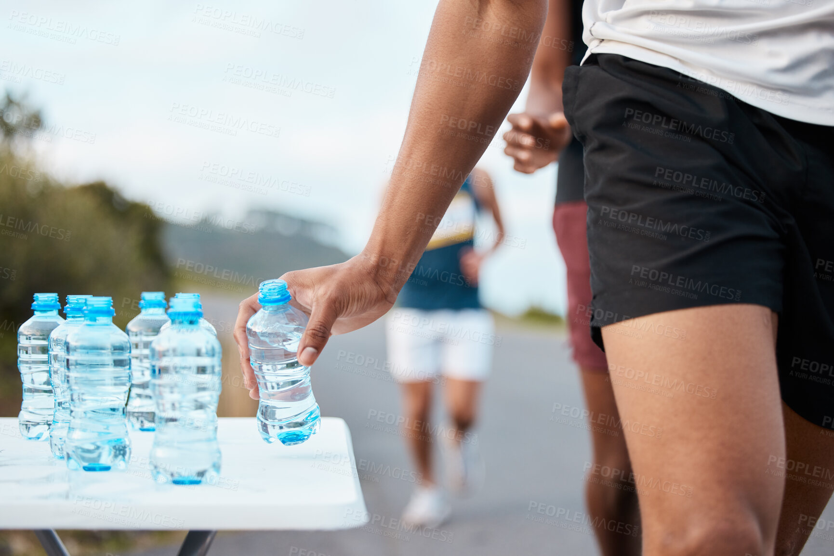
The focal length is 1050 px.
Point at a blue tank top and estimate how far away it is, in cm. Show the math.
Pixel: (445, 261)
Edge pixels: (429, 309), (470, 176)
Span in the image = sqrt((470 - 429)^2 + (309 - 176)^2) = 139 px
Actual span: about 54.9 cm
Distance from the camera = focal length * actual span / span in the image = 1050 * 54.9 / 139 = 414.7 cm
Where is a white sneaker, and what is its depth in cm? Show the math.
Pixel: (463, 466)
Edge pixels: (444, 434), (472, 492)
Span in the image = sqrt((472 - 444)^2 + (492 - 434)^2) = 64 px
Actual span: about 25.0 cm
Distance from the camera = focal length * actual span / span in the image = 1050 * 25.0 / 64 = 410.2 cm
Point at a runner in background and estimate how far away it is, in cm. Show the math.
Pixel: (445, 350)
Edge pixels: (430, 525), (473, 170)
Span in the image = sqrt((473 - 430)^2 + (525 - 170)^2) = 358 px
Actual span: about 139.8 cm
Distance from the camera = focal length * actual span / span in the image = 1050 * 139.8 / 358 = 410.0 cm
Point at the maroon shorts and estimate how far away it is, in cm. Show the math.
Pixel: (578, 281)
Edge pixels: (568, 202), (588, 369)
Span in the image = sqrt((588 - 568)^2 + (369 - 202)^2) = 168 px
Actual span: about 43.0 cm
Distance from the camera = focal length * actual span / span in the image = 1050 * 43.0 / 168 = 268.8 cm
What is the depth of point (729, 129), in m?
1.92
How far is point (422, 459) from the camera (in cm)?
386.1
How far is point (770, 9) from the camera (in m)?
1.93
